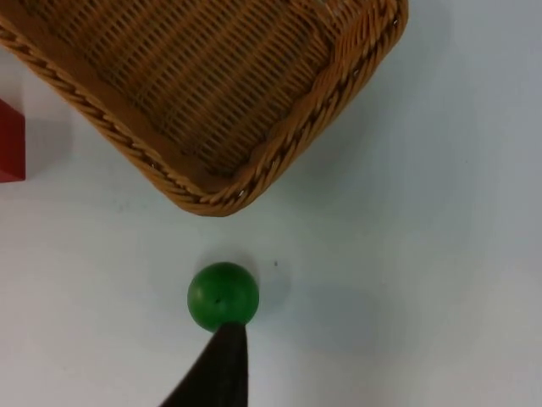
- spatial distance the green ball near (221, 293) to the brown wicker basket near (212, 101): 0.131 meters
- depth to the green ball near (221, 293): 0.299 meters
